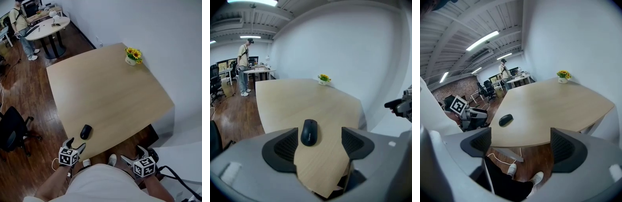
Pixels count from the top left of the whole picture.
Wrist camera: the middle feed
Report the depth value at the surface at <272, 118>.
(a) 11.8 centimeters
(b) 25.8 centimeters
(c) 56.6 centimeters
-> b
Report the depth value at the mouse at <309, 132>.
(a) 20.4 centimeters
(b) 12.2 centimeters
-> a
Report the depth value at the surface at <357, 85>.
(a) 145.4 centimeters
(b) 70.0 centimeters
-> b
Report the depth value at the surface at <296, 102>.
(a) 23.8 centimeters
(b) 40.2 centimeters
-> b
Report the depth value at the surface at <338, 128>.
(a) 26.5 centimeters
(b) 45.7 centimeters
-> a
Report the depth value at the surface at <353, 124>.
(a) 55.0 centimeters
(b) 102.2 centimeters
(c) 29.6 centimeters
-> c
